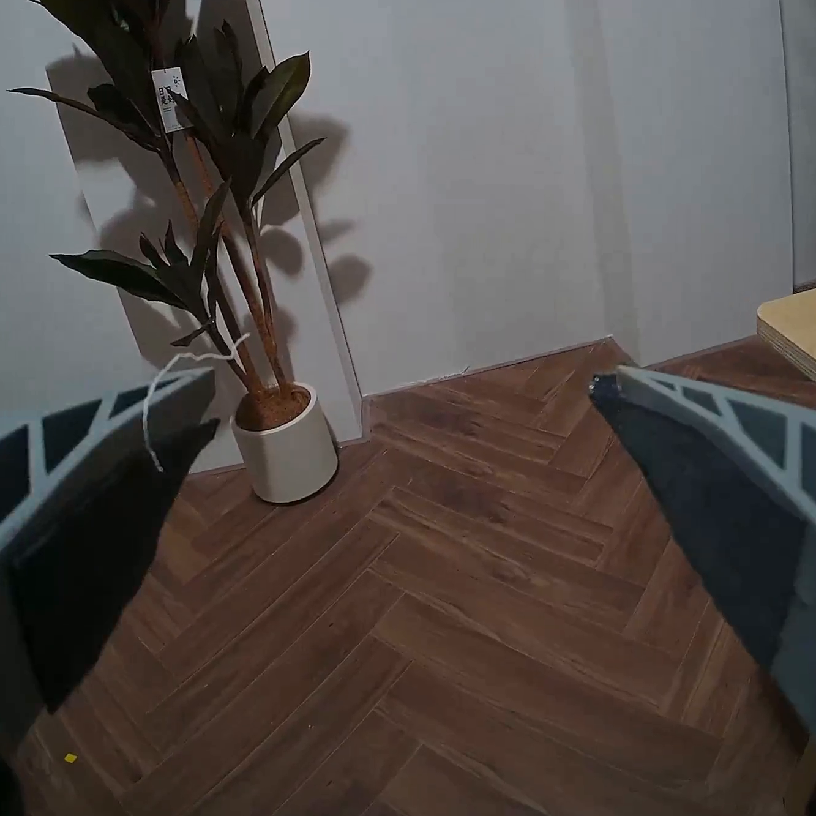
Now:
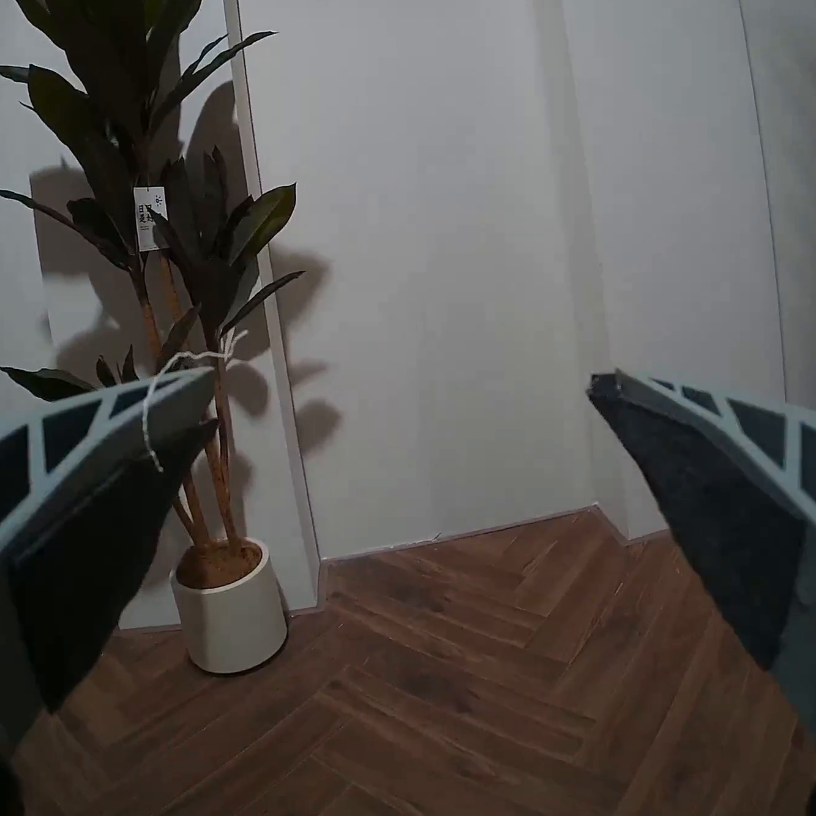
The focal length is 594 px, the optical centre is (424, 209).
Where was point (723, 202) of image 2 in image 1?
[737, 47]
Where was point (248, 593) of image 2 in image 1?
[300, 431]
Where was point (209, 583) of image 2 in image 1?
[265, 425]
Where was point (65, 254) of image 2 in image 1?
[93, 141]
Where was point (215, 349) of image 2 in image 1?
[248, 220]
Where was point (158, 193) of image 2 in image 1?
[175, 73]
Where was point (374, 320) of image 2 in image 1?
[395, 179]
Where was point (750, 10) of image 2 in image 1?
out of view
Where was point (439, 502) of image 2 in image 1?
[466, 340]
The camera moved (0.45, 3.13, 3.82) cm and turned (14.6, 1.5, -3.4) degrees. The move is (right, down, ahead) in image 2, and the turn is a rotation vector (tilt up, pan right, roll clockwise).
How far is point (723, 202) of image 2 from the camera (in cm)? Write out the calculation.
Match in image 1: (737, 47)
Lens distortion: too large to triangulate
Depth ≈ 148.3 cm
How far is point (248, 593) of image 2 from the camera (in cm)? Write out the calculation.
Match in image 1: (300, 431)
Lens distortion: too large to triangulate
Depth ≈ 114.7 cm
